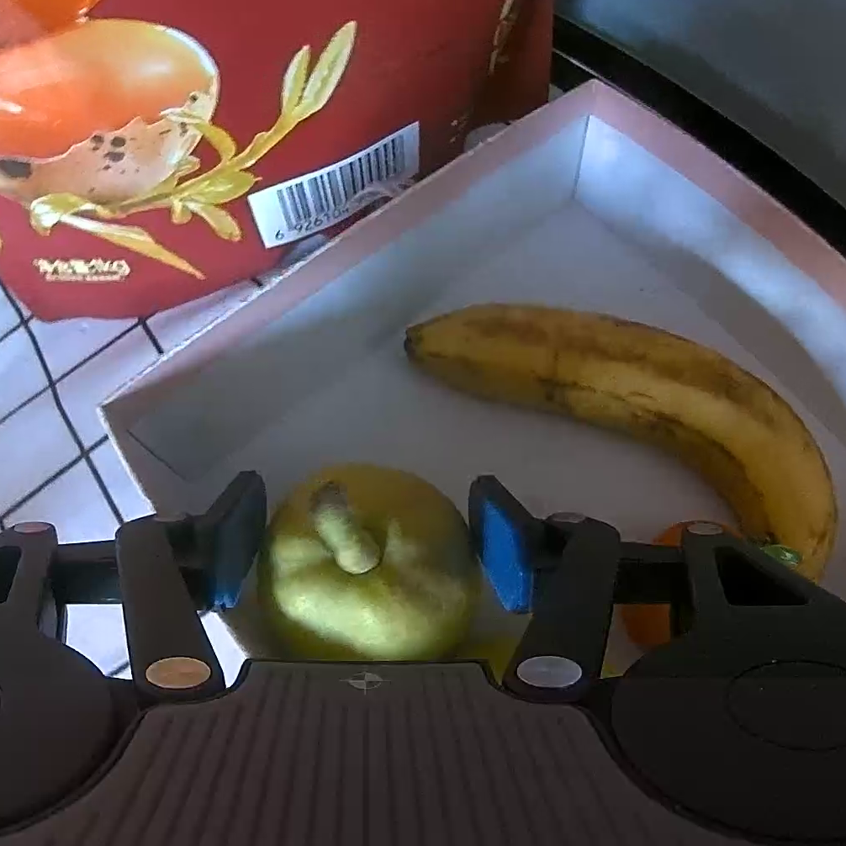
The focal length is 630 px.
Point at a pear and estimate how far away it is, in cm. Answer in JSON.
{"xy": [368, 569], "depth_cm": 11.2}
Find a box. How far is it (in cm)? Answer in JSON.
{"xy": [782, 237], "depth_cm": 16.8}
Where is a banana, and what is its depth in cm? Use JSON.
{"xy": [639, 392], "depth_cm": 17.2}
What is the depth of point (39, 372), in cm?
24.2
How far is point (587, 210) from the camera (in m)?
0.230
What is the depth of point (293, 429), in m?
0.203
